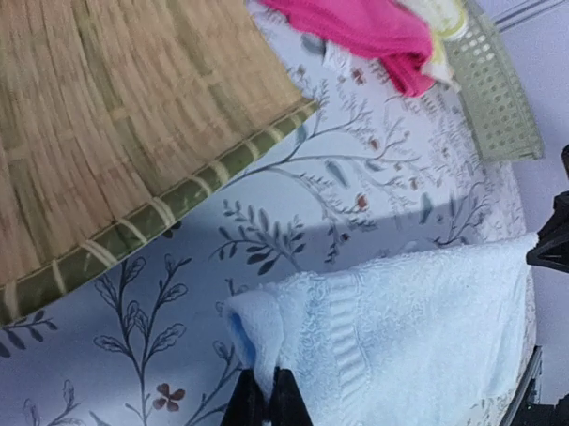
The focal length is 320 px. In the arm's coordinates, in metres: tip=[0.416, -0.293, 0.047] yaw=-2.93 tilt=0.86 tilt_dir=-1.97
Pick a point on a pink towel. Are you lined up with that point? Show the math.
Pink towel: pixel (376, 28)
Spot straight below the gripper: (209, 357)
Gap right in the image ≈ 0.119 m
Gap up in the image ≈ 0.234 m
Image right, in the arm's axes = (cos(yaw), sin(yaw)) = (cos(-2.93), sin(-2.93)) = (-0.978, -0.210)
Image up, in the arm's axes = (-sin(yaw), cos(yaw)) = (0.210, -0.978)
Move = gap right × image right + gap up × image up = 0.119 × (-0.978, -0.210) + 0.234 × (0.210, -0.978) = (-0.067, -0.254) m
Target = tip + move = (0.416, -0.293) + (-0.067, -0.254) = (0.349, -0.547) m
Distance to move = √((-0.067)² + (-0.254)²) = 0.263 m
Lined up (within 0.02 m)? 0.263 ≥ 0.02, so no
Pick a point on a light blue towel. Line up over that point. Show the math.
Light blue towel: pixel (392, 344)
Spot straight below the gripper: (209, 357)
Gap right in the image ≈ 0.097 m
Gap up in the image ≈ -0.002 m
Image right, in the arm's axes = (cos(yaw), sin(yaw)) = (cos(-2.93), sin(-2.93)) = (-0.978, -0.210)
Image up, in the arm's axes = (-sin(yaw), cos(yaw)) = (0.210, -0.978)
Move = gap right × image right + gap up × image up = 0.097 × (-0.978, -0.210) + (-0.002) × (0.210, -0.978) = (-0.095, -0.018) m
Target = tip + move = (0.416, -0.293) + (-0.095, -0.018) = (0.321, -0.311) m
Distance to move = √((-0.095)² + (-0.018)²) = 0.097 m
Already lined up (within 0.02 m)? 0.097 ≥ 0.02, so no
